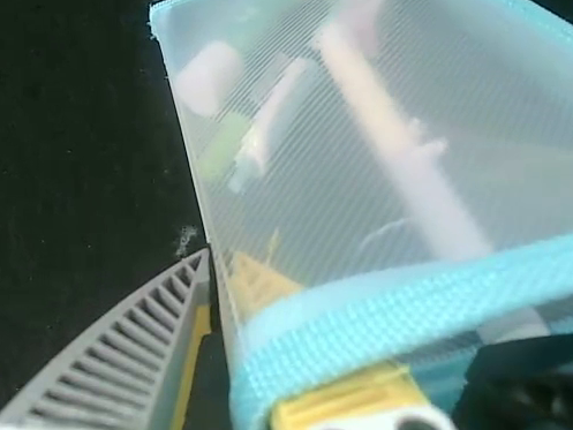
Can you measure the spot at 153,152 to the spot at 118,44?
A: 0.036 m
B: 0.057 m
=> B
How much further from the lens than the spot at 359,383 is the spot at 118,44?
A: 0.114 m
B: 0.172 m
=> B
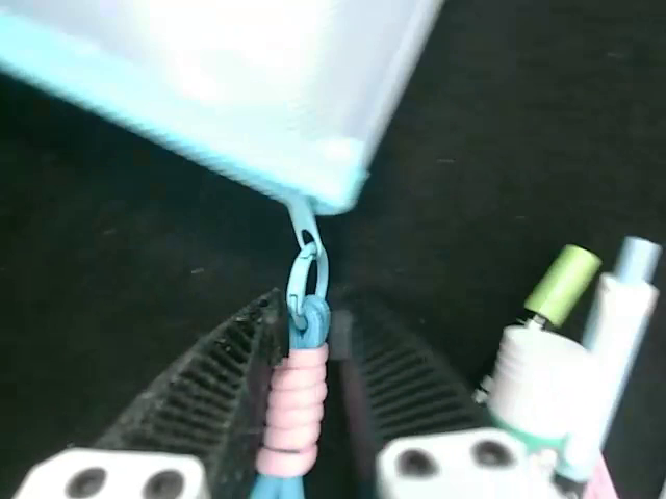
Can you measure the green-capped marker at 563,284 to the spot at 535,202?
A: 0.029 m
B: 0.014 m
C: 0.129 m
D: 0.061 m
=> A
How much further from the lens than the white tube at 537,378 is the spot at 456,228?
A: 0.041 m
B: 0.028 m
=> B
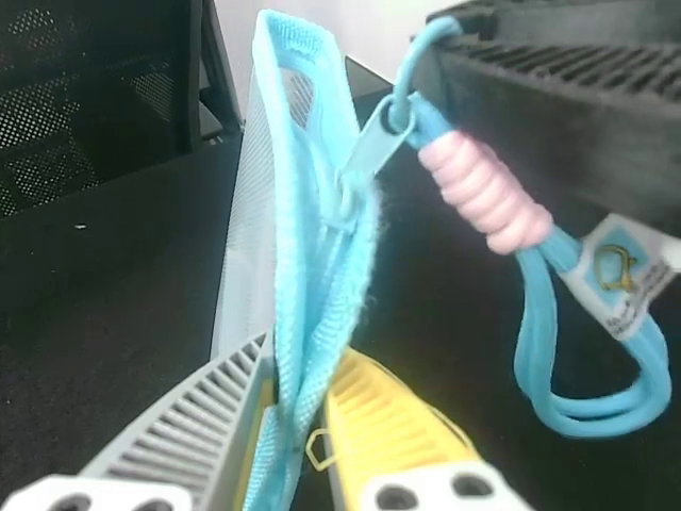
Can you measure the spot at 519,448 to the spot at 627,124?
A: 0.429 m
B: 0.228 m
=> B
How much further from the lens than the spot at 495,462 is the spot at 36,308?
A: 0.244 m
B: 0.129 m
C: 0.068 m
=> B
